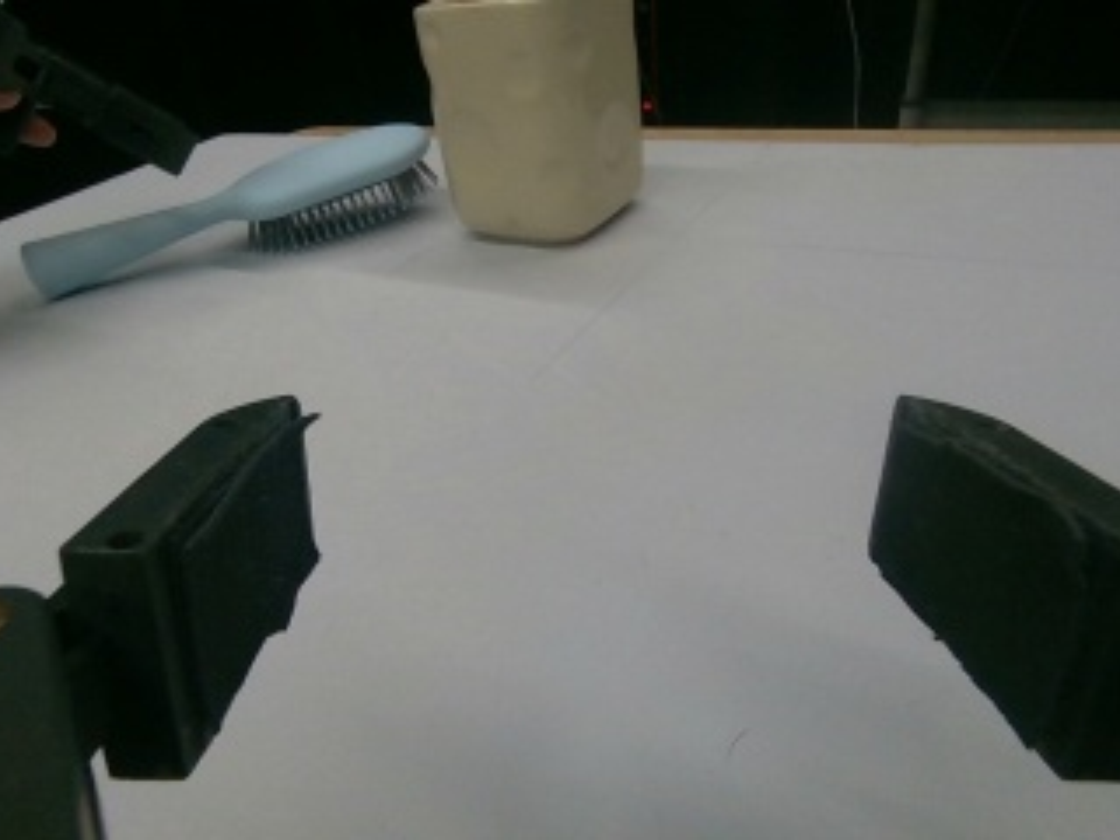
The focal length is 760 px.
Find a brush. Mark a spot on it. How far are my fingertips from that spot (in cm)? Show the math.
Where the fingertips would meet: pixel (590, 478), depth ≈ 11.2 cm
Brush: pixel (348, 183), depth ≈ 39.7 cm
Ahead = object depth - fingertip depth = 39.7 - 11.2 = 28.5 cm
Right of the fingertips ≈ -10.3 cm
Down from the fingertips ≈ -13.3 cm
Distance = √(ahead² + right² + down²) = √(28.5² + (-10.3)² + (-13.3)²) = 33.1 cm
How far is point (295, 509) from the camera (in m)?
0.094
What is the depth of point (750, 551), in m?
0.187
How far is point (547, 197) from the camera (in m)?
0.344
